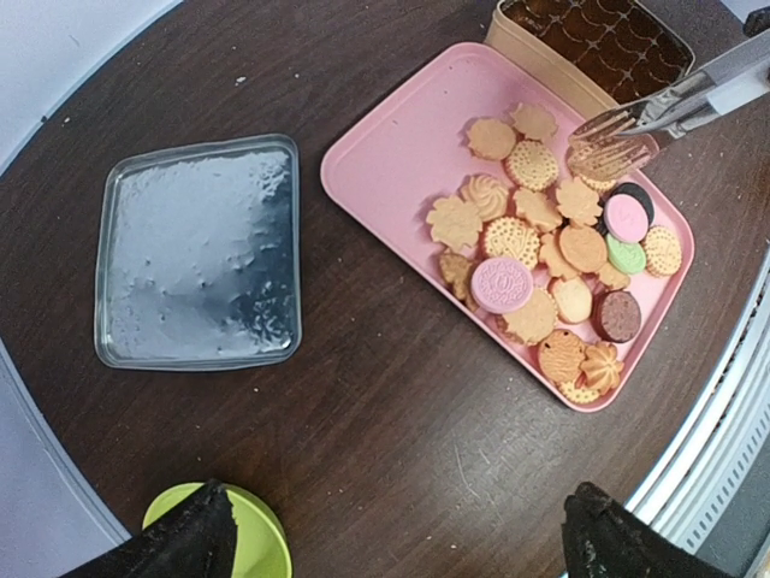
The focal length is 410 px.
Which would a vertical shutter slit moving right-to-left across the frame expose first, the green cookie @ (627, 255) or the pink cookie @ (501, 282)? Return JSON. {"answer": "the green cookie"}
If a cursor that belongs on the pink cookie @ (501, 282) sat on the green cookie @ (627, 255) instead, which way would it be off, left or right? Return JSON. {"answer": "right"}
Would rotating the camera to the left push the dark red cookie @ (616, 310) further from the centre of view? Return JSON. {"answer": "yes"}
